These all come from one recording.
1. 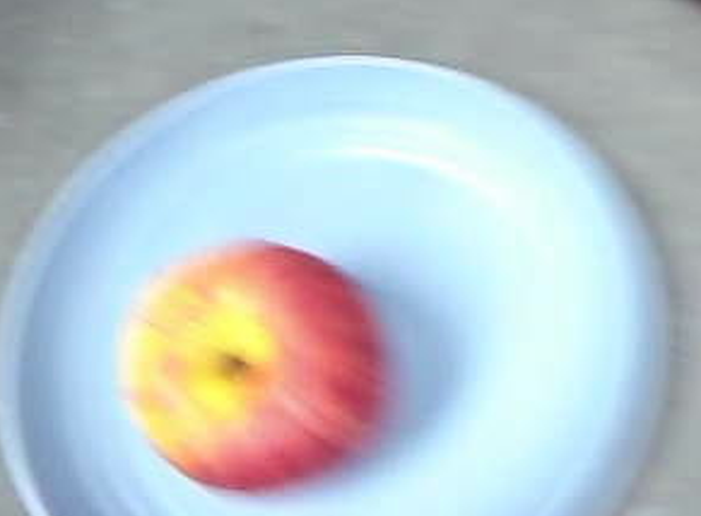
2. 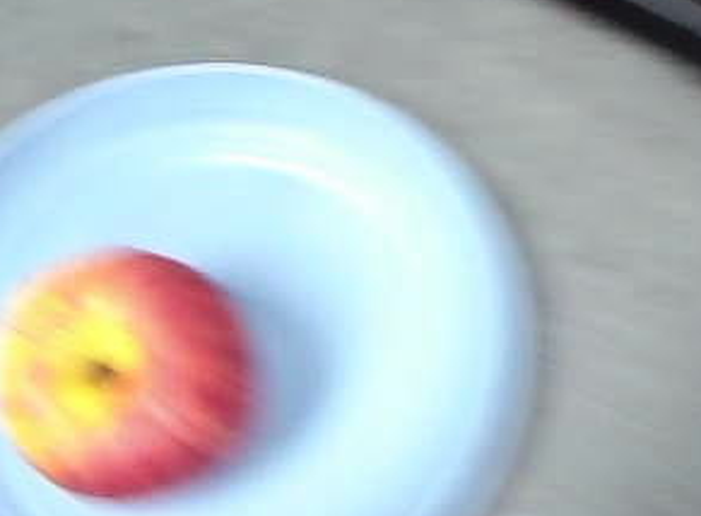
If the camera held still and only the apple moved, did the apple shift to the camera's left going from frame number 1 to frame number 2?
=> yes
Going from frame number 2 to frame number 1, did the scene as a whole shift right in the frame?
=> yes
